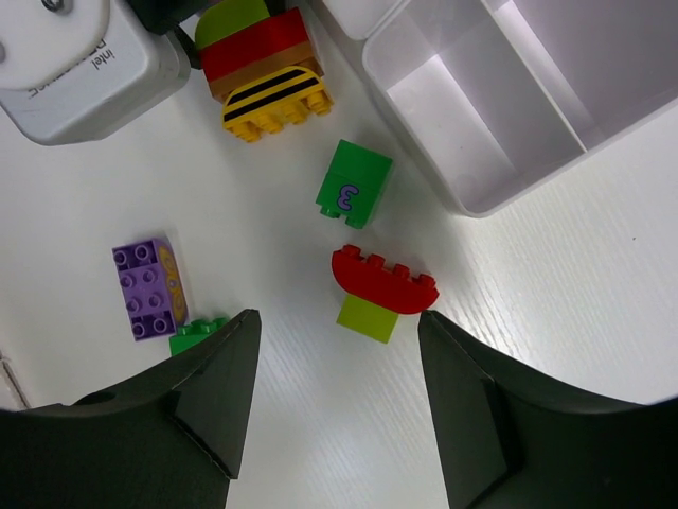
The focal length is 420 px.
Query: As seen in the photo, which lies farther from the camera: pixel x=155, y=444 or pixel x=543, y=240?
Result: pixel x=543, y=240
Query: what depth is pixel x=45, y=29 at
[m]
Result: approx. 0.094 m
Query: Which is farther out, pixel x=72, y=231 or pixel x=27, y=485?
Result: pixel x=72, y=231
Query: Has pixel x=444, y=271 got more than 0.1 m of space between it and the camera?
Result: yes
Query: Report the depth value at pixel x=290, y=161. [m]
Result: approx. 0.265 m
